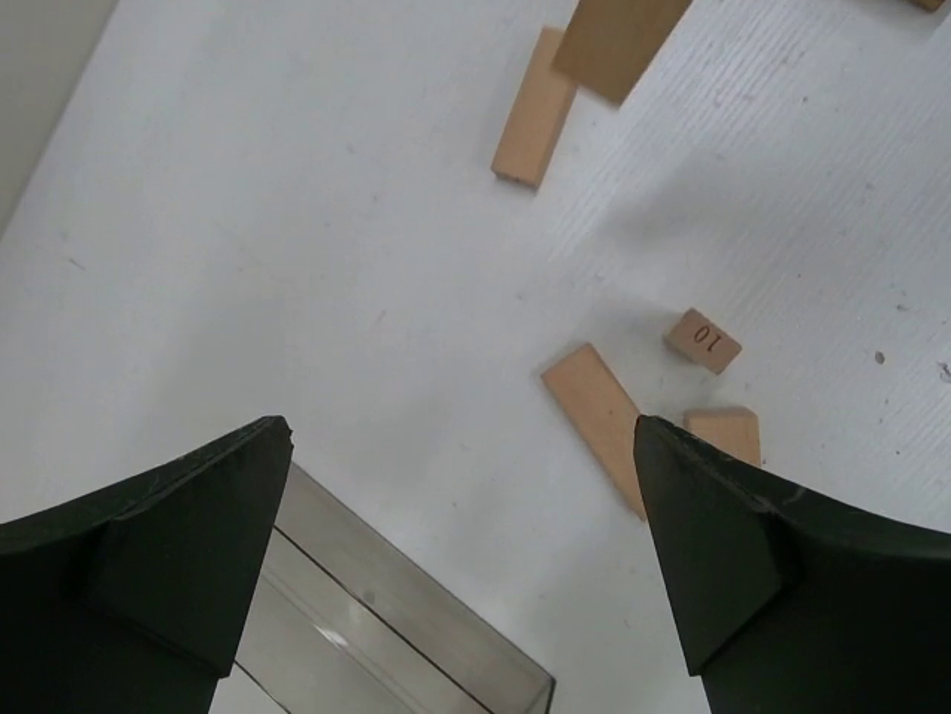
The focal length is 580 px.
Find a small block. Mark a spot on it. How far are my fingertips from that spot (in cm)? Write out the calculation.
Where the fingertips would meet: at (456, 428), depth: about 14.9 cm
Small block: at (694, 335), depth: about 22.0 cm
Forward = object depth - fingertip depth = 22.0 - 14.9 = 7.1 cm
Right of the fingertips: about 8.7 cm
Down from the fingertips: about -2.7 cm
Total distance = sqrt(forward^2 + right^2 + down^2) = sqrt(7.1^2 + 8.7^2 + (-2.7)^2) = 11.5 cm
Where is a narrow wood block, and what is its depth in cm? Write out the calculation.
Location: (583, 386)
Edge pixels: (590, 449), (638, 415)
Size in pixels = sqrt((638 - 590)^2 + (449 - 415)^2) = 59 px
Actual size: about 2.9 cm
Depth = focal length * actual size / size in pixels = 580 * 2.9 / 59 = 28.5 cm
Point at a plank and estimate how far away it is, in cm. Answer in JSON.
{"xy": [612, 40], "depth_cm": 15.7}
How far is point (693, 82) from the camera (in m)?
0.28
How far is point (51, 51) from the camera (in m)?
0.36
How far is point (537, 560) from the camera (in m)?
0.32
